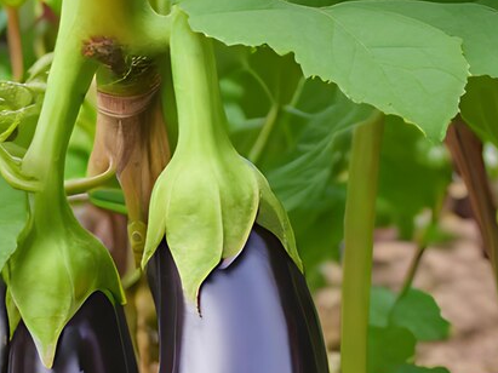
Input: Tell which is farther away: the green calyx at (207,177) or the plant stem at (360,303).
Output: plant stem
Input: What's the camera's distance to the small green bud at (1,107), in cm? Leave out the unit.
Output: 66.5
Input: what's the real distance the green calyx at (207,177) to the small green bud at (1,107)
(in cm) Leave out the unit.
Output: 13.2
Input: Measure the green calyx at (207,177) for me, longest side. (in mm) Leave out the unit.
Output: 104
